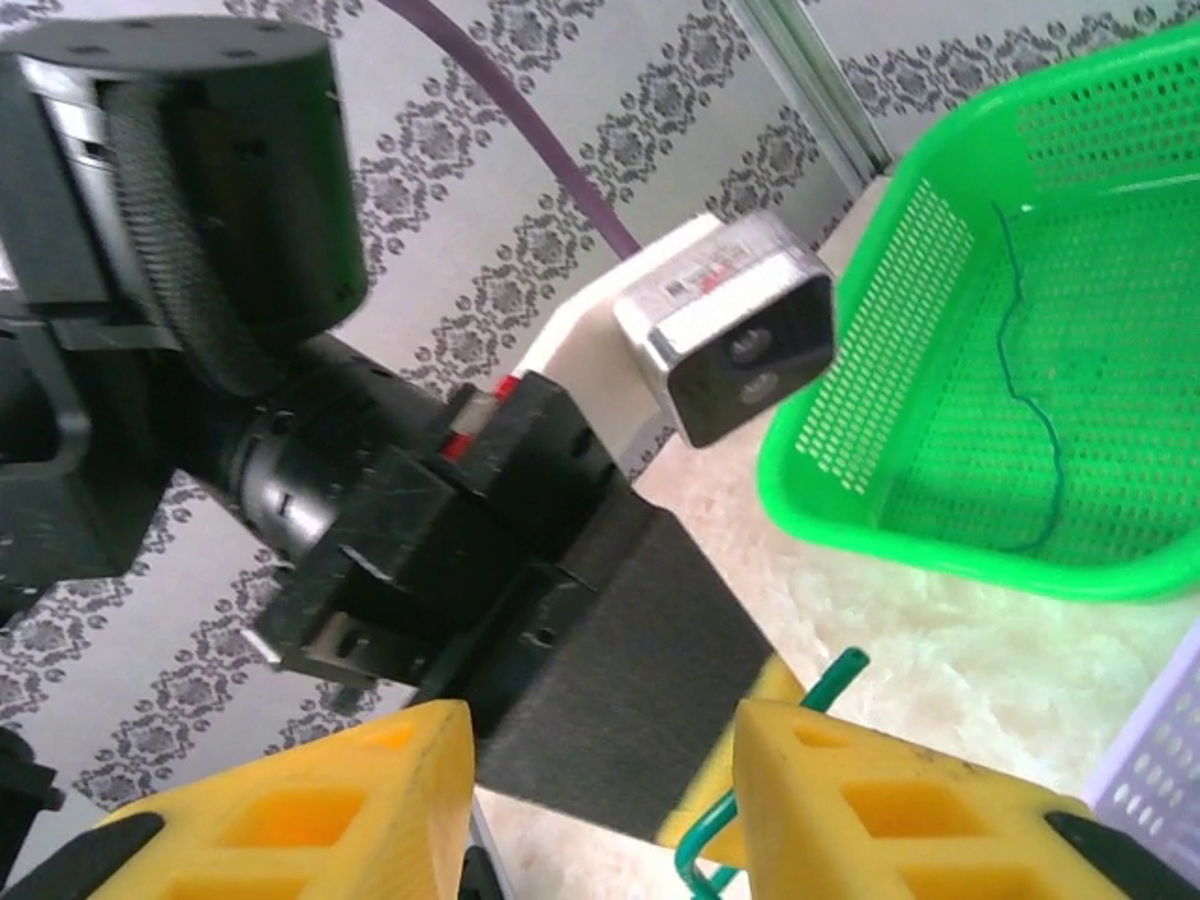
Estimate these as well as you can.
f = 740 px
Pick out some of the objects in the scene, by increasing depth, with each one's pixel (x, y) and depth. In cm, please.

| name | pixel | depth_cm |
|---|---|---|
| light purple plastic basket | [1146, 786] | 29.7 |
| green plastic basket | [1011, 396] | 49.6 |

